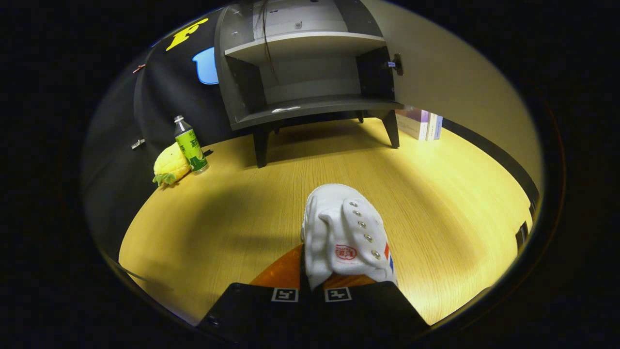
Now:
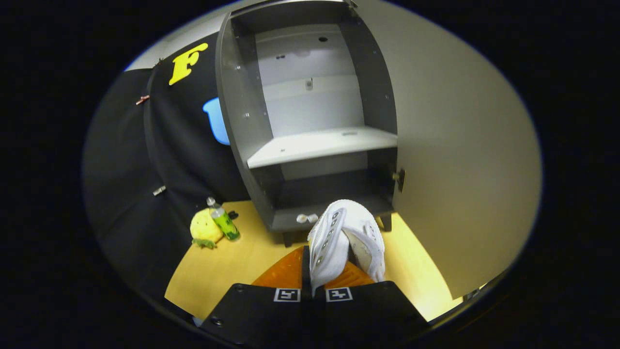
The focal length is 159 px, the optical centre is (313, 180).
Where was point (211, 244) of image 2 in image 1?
[172, 179]
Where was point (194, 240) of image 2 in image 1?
[156, 179]
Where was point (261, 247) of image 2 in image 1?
[228, 173]
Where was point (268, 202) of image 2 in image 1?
[240, 99]
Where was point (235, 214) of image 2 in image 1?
[210, 151]
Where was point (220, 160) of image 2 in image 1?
[204, 102]
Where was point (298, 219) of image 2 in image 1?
[274, 111]
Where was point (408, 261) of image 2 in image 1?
[431, 179]
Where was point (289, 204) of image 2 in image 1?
[266, 111]
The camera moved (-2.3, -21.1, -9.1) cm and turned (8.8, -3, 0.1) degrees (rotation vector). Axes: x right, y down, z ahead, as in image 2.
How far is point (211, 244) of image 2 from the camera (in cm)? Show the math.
In image 1: (172, 179)
Lens distortion: too large to triangulate
Depth ≈ 42.9 cm
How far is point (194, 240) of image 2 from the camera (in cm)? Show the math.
In image 1: (156, 179)
Lens distortion: too large to triangulate
Depth ≈ 41.2 cm
